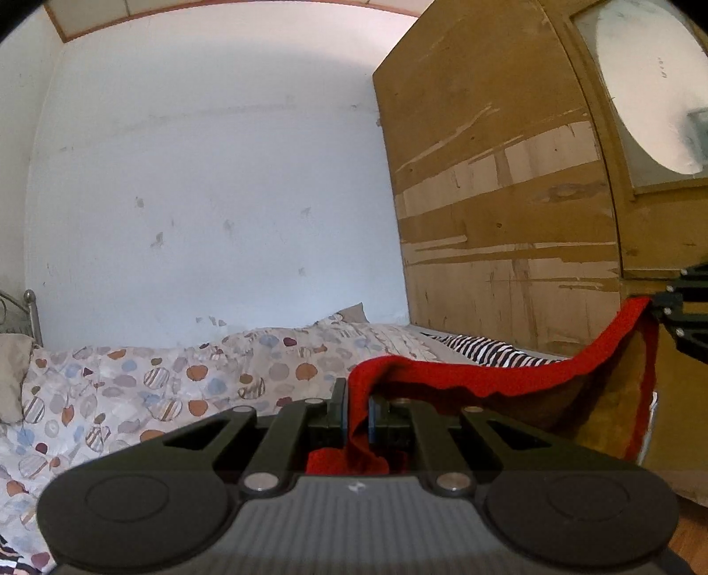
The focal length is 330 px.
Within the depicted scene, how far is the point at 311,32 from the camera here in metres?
1.649

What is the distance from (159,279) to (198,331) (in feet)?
1.153

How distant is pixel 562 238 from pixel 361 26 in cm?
212.5

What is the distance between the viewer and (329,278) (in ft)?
5.941

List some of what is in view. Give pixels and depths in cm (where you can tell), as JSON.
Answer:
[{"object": "worn brown wardrobe", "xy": [500, 185], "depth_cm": 109.6}, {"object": "small garment", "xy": [508, 375]}, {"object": "spotted quilt", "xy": [146, 389], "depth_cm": 69.8}, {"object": "black-and-white striped cloth", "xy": [482, 349], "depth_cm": 96.9}, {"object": "white wall", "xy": [212, 185], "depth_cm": 156.3}]

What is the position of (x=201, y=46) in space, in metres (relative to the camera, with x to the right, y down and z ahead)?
(-1.009, -1.673, 1.426)

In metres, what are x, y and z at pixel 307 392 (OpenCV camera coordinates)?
(-0.117, 0.199, 0.742)

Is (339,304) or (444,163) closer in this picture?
(444,163)

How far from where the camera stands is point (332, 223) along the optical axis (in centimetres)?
179.9

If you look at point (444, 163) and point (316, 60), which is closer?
point (444, 163)

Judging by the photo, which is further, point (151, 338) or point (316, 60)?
point (316, 60)

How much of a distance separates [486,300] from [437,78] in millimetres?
1060

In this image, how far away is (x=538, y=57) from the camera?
2.403 ft

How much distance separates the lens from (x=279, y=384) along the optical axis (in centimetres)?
79.1

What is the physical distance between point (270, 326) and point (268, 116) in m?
1.210

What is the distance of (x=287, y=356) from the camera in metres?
0.887

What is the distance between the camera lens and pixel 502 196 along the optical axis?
3.608 ft

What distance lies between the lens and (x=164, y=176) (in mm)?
1464
